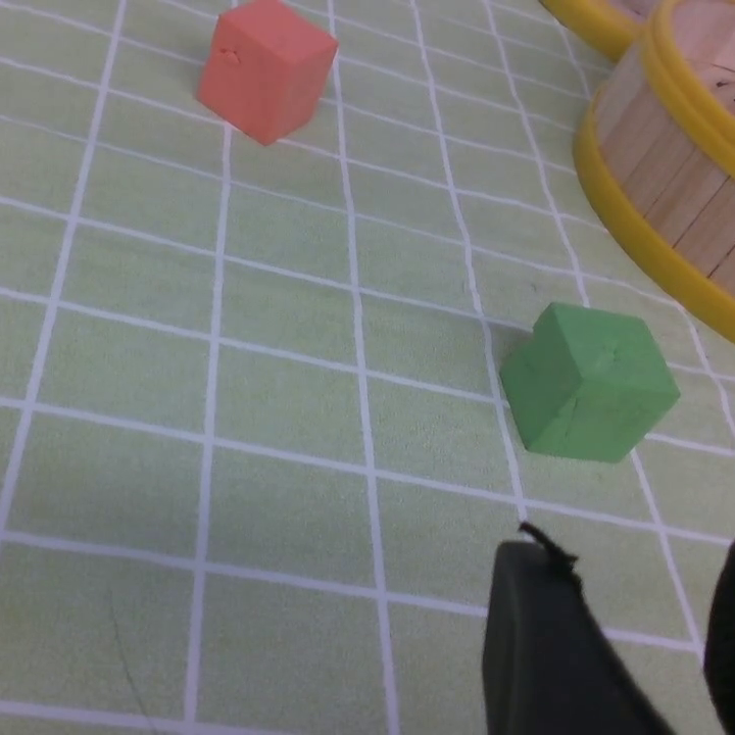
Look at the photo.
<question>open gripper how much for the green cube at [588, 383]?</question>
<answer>About 56mm</answer>
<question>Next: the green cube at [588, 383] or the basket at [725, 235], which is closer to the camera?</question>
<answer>The green cube</answer>
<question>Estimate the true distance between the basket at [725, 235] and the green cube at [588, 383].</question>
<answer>About 131mm</answer>
